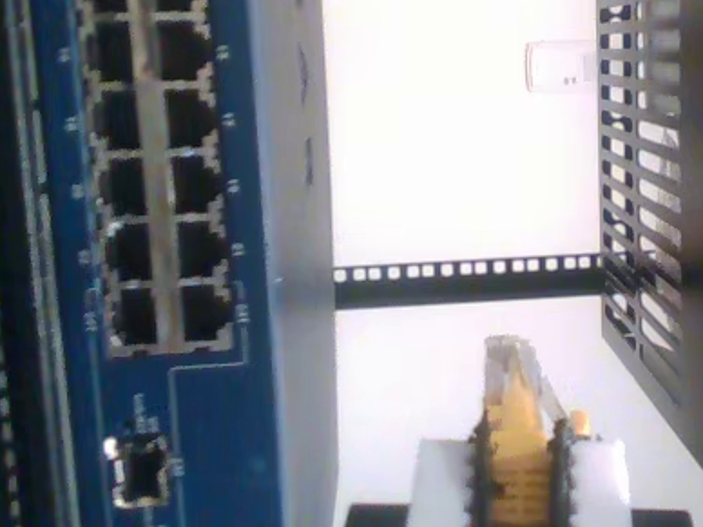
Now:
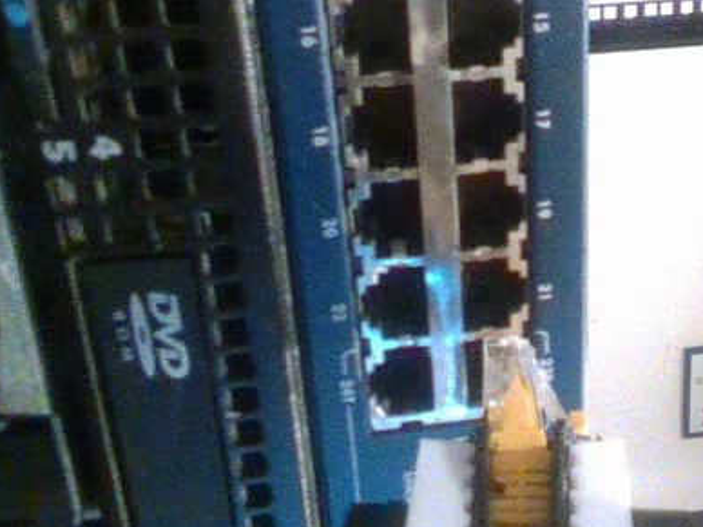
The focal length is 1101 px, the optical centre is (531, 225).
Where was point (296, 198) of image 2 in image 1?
[54, 165]
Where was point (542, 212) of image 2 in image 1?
[230, 186]
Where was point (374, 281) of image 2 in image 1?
[110, 233]
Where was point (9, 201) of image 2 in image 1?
out of view
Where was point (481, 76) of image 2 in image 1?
[183, 86]
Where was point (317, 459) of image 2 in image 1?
[66, 374]
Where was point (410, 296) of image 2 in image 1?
[136, 245]
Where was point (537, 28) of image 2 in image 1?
[219, 55]
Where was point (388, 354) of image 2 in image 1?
[121, 291]
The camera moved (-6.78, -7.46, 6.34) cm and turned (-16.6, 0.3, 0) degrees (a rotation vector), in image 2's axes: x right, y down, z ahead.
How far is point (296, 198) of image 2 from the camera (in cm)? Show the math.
Same point in image 1: (54, 165)
Lens distortion: small
With the camera's turn undone = (54, 165) rotated by (16.6, -0.3, 0) degrees = (18, -170)
Disparity in y = -170 - 198 = -368 px
Pixels from centre = -170 - 225 = -395 px
Depth = (focal length * move down - pixels from centre * move ahead) / disparity = (1101 * (-7.46) - (-395) * 6.34) / (-368) = (-8213.46 - (-2504.3)) / (-368) = -5709.16 / (-368) = 15.5 cm
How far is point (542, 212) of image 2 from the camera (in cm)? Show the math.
Same point in image 1: (230, 186)
Lens distortion: small
With the camera's turn undone = (230, 186) rotated by (16.6, -0.3, 0) degrees = (207, -146)
Disparity in y = -146 - 212 = -358 px
Pixels from centre = -146 - 225 = -371 px
Depth = (focal length * move down - pixels from centre * move ahead) / disparity = (1101 * (-7.46) - (-371) * 6.34) / (-358) = (-8213.46 - (-2352.14)) / (-358) = -5861.32 / (-358) = 16.4 cm
